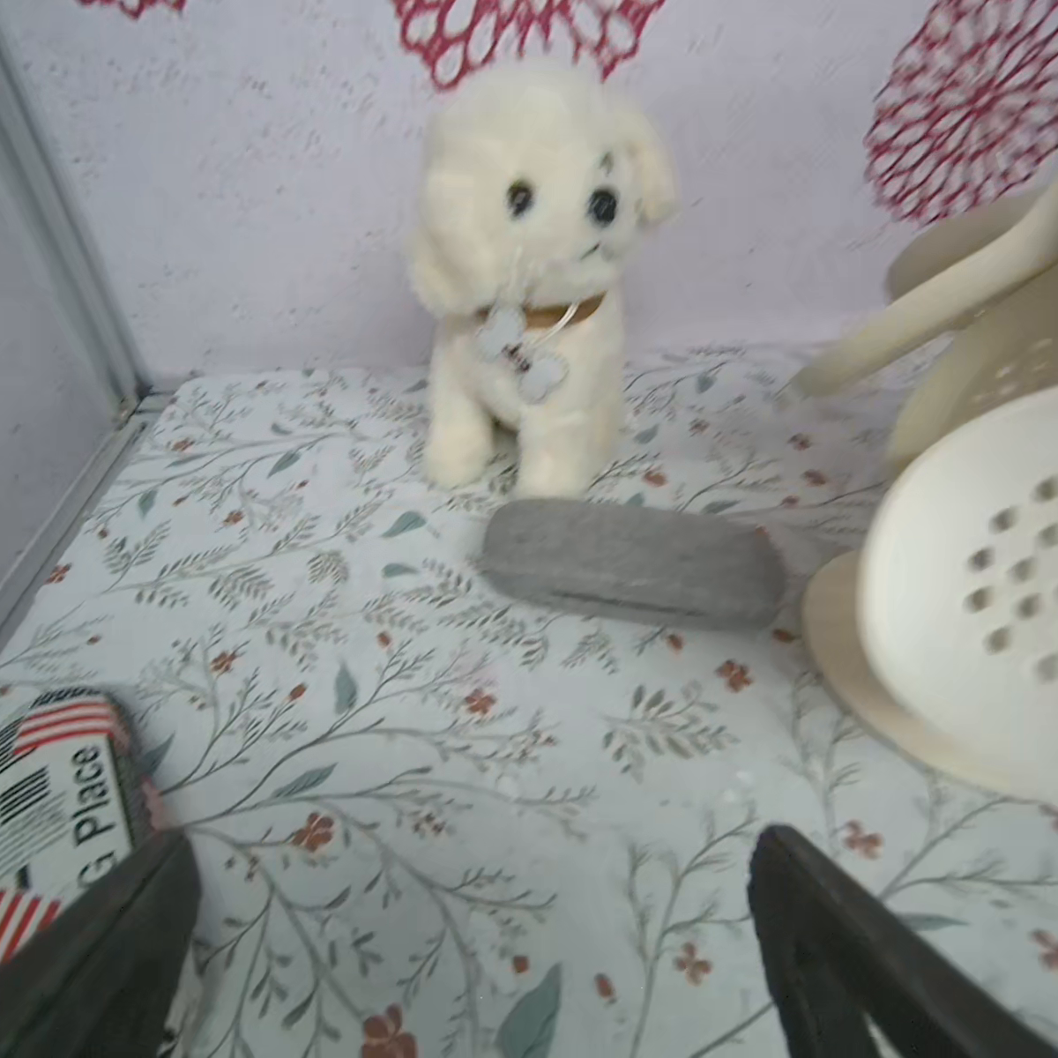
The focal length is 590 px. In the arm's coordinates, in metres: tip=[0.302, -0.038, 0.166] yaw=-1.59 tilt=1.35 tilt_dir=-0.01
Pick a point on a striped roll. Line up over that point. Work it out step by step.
Striped roll: pixel (60, 804)
Spot straight below the gripper: below the image
Gap right in the image: about -0.160 m
Gap up in the image: about 0.064 m
Image right, in the arm's axes = (cos(yaw), sin(yaw)) = (cos(-1.59), sin(-1.59)) = (-0.019, -1.000)
Image up, in the arm's axes = (-sin(yaw), cos(yaw)) = (1.000, -0.019)
Move = gap right * image right + gap up * image up = -0.160 * (-0.019, -1.000) + 0.064 * (1.000, -0.019) = (0.067, 0.159) m
New position = tip + move = (0.302, -0.038) + (0.067, 0.159) = (0.369, 0.121) m
Distance to move = sqrt(0.067^2 + 0.159^2) = 0.173 m
Lined up already (within 0.02 m)? 0.173 >= 0.02, so no
